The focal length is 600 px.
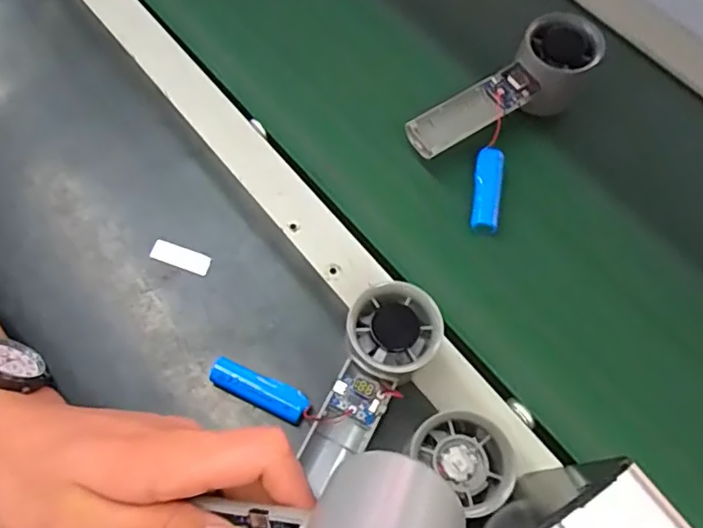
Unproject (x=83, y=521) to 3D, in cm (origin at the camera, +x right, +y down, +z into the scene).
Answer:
(-10.0, 9.6, 21.3)

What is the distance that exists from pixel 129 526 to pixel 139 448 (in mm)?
28

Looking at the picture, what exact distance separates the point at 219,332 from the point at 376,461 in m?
0.209

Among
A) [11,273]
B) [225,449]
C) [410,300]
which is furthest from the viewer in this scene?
[11,273]

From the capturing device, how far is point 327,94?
523 mm

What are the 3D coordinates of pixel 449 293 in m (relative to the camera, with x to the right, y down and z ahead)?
(0.071, 0.022, 0.458)

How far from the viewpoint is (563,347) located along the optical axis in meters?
0.456

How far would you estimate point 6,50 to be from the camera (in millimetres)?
508

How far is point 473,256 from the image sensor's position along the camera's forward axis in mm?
466

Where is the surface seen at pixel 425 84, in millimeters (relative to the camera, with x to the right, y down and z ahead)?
(60, -149, 520)

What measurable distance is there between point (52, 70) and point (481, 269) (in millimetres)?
398

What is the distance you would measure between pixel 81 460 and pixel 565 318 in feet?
1.176

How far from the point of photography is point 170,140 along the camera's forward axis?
0.469 meters

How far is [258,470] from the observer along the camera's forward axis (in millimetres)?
233

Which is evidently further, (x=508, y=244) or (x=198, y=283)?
(x=508, y=244)

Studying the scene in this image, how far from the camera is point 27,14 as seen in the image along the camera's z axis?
52.6 cm

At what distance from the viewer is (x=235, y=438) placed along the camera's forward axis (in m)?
0.236

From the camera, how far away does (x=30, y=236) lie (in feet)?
1.423

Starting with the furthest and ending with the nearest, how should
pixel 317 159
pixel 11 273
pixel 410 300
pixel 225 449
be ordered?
pixel 317 159 → pixel 11 273 → pixel 410 300 → pixel 225 449

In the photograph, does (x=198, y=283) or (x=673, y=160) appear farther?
(x=673, y=160)

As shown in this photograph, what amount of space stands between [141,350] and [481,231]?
26.4 centimetres

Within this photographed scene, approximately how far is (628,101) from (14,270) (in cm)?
51.6
